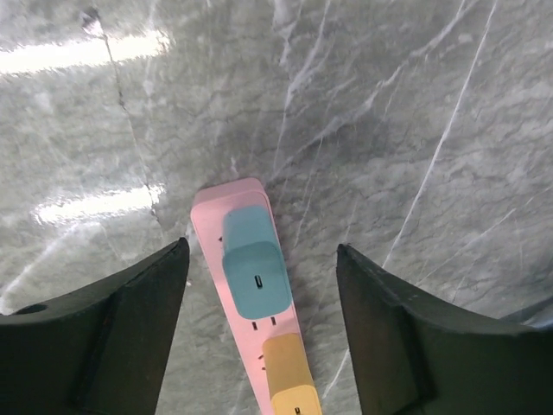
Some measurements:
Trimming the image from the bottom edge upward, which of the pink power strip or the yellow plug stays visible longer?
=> the pink power strip
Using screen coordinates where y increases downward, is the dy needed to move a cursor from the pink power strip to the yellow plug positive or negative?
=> positive
